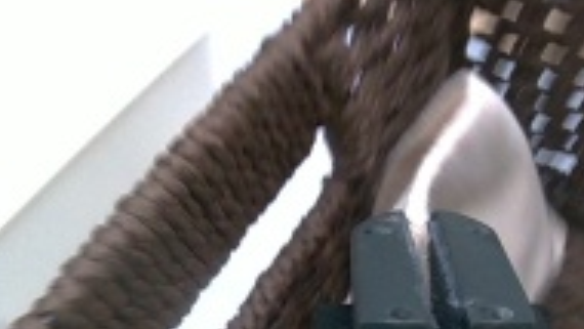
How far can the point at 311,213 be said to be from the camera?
0.17 m

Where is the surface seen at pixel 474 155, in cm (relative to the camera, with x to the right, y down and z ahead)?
(4.8, -0.2, 17.3)

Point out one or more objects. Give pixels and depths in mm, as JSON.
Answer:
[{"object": "beige cloth", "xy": [477, 155], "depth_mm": 174}]

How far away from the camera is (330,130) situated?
0.547ft

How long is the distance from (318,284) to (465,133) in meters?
0.06

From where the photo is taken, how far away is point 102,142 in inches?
8.07

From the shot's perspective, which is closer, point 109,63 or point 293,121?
point 293,121

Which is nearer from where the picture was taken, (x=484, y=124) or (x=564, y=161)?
(x=484, y=124)

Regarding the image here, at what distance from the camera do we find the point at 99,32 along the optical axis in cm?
30.1

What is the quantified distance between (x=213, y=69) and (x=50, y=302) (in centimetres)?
15.1

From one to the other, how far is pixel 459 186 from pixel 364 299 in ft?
0.31

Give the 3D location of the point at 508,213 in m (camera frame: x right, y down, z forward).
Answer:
(0.062, 0.014, 0.183)

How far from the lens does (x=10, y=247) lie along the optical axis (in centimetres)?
18.6

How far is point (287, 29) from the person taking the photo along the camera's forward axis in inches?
5.69

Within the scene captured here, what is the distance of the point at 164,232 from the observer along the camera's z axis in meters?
0.12

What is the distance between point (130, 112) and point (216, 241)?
3.56 inches

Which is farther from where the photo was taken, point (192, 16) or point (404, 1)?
point (192, 16)

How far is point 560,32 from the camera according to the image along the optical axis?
210mm
